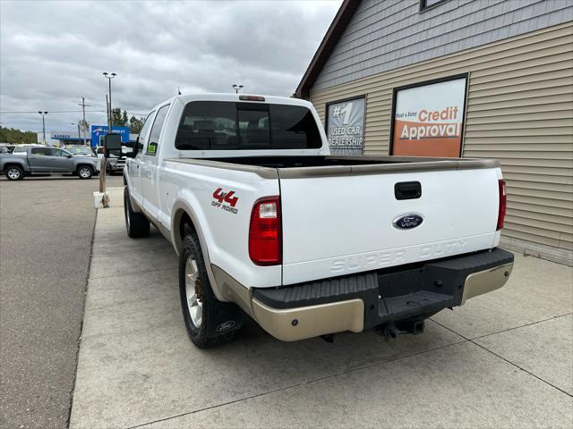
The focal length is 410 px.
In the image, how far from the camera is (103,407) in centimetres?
249

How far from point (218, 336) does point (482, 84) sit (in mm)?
6211

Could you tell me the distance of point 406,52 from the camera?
8414mm

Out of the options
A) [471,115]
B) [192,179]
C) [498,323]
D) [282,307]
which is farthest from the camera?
[471,115]

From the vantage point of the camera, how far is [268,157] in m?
4.46

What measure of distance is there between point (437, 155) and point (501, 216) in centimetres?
530

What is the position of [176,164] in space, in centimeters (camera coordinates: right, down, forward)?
(-95, -43, 353)

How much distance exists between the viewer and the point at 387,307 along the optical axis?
2.41 m

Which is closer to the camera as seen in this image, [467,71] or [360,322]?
[360,322]

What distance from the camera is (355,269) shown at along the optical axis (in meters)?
2.37

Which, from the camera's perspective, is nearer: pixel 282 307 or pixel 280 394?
pixel 282 307

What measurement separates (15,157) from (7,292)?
58.7ft

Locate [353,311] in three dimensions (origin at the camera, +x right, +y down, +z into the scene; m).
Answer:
(0.36, 0.52, 2.21)

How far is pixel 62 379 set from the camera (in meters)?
2.77

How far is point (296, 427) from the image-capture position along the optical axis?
7.66 feet

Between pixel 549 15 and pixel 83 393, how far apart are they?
7138 millimetres

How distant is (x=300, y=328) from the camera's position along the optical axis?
211 cm

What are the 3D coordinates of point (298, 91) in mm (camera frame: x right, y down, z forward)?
(365, -3719, 12367)

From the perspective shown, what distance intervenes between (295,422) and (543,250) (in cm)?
521

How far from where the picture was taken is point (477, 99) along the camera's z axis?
695 centimetres

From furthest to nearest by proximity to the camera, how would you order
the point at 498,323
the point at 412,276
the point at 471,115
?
the point at 471,115 → the point at 498,323 → the point at 412,276

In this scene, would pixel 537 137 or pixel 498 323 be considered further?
pixel 537 137

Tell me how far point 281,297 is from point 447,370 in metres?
1.61
